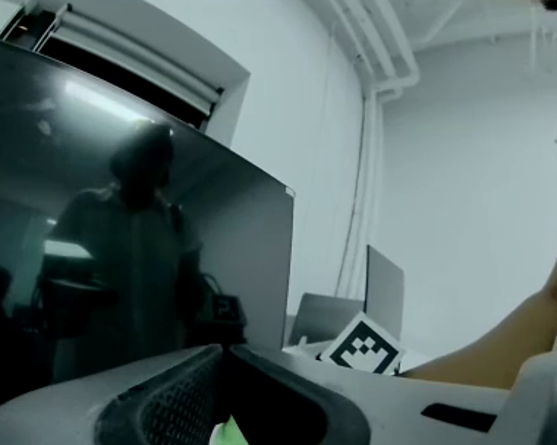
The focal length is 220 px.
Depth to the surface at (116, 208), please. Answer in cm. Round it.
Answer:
17 cm
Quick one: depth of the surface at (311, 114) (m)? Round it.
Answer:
1.13 m
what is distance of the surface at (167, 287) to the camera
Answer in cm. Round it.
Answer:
20 cm
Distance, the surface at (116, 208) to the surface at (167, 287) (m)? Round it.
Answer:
0.09 m
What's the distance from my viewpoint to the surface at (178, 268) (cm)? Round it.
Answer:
21 cm
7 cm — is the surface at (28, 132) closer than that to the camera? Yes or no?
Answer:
no
